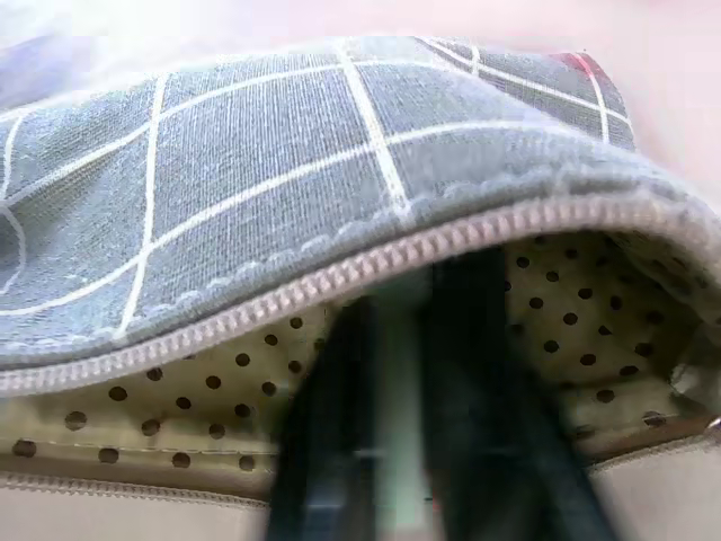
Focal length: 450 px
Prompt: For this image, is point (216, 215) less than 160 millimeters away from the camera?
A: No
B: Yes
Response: B

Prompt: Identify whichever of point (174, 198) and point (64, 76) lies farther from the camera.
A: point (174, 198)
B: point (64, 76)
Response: B

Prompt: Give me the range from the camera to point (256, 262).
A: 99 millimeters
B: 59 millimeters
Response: B

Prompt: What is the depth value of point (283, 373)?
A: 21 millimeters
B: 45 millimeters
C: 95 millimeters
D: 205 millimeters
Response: C

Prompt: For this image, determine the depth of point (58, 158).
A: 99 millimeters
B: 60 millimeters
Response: A

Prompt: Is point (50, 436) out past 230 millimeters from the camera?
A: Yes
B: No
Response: B

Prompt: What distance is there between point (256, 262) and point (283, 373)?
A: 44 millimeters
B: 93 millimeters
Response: A

